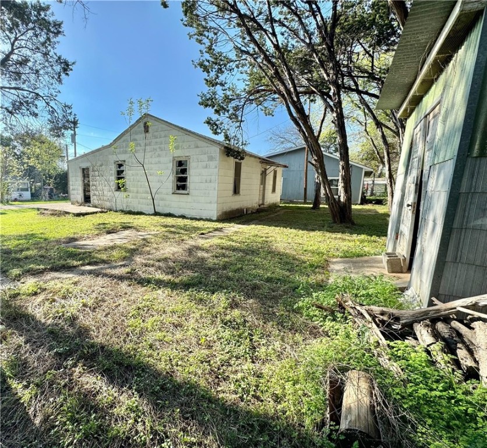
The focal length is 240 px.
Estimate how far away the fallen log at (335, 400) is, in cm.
141.0
